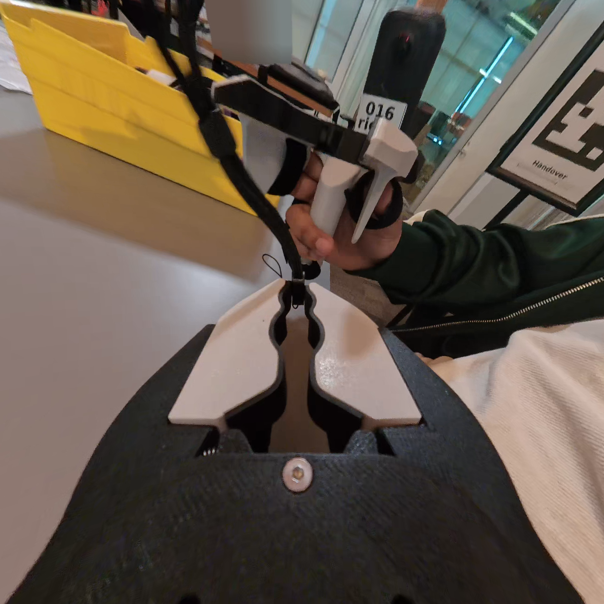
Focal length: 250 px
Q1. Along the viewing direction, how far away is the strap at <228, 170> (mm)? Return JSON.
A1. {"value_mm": 90}

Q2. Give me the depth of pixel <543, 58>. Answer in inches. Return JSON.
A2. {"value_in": 97.8}

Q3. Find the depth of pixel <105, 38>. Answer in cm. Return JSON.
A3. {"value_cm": 34.4}

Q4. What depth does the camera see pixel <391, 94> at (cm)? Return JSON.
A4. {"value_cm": 19.9}

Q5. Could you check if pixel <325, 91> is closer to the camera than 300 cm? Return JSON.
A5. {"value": true}

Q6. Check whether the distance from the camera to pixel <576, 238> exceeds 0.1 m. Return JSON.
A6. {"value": true}

